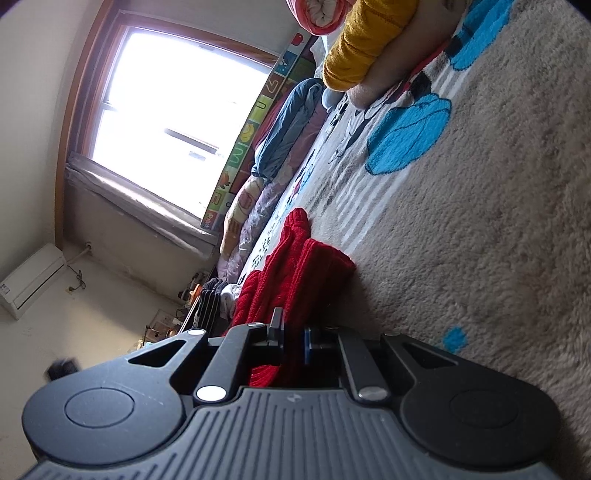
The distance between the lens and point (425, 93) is 16.9 cm.
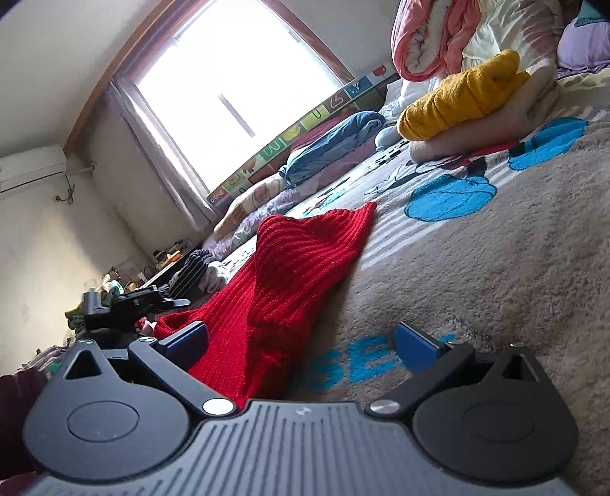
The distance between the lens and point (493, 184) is 19.2 cm.
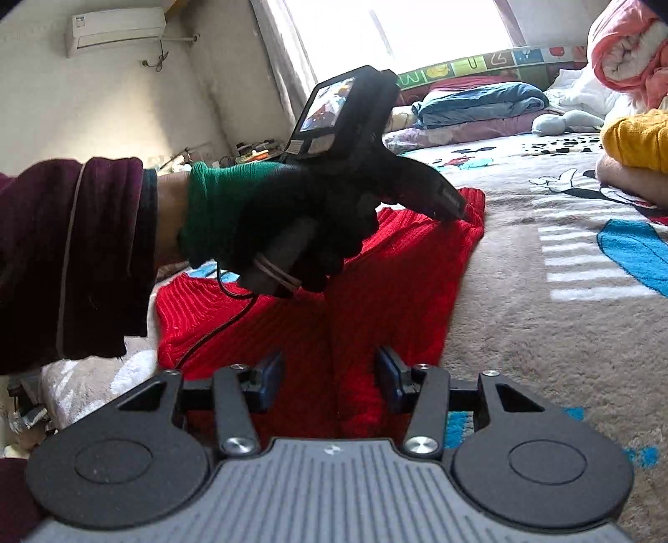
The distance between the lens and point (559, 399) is 10.8 cm.
